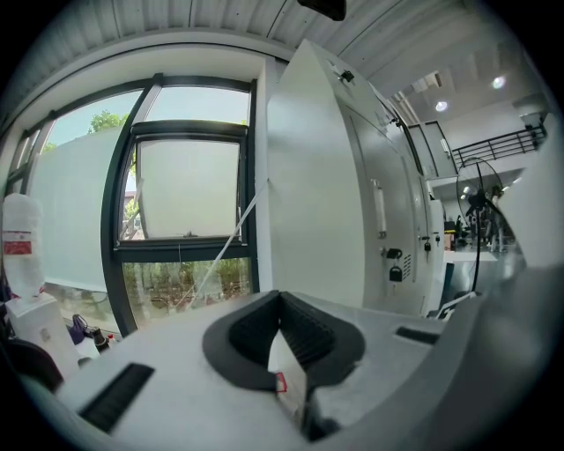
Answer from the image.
How far away from the viewer does pixel <368, 121> sit? Tell me briefly.

Depth: 24.6cm.

How far away from the viewer does pixel <271, 203> sit? Tell me briefly.

Depth: 53.7cm.

How far away from the viewer does pixel <346, 292> sit? Tell me briefly.

Depth: 20.6cm.

How far away from the viewer does pixel <218, 183> sit? Tell me briefly.

Depth: 83.8cm.

How far away from the viewer does pixel <205, 249> sit? Tell me briefly.

Depth: 69.0cm.

How far away from the viewer does pixel <291, 136> sit? Tell me briefly.

Depth: 37.1cm.

What's the camera's distance to pixel <358, 215>? Answer in a sentence.

I'd say 18.9cm.

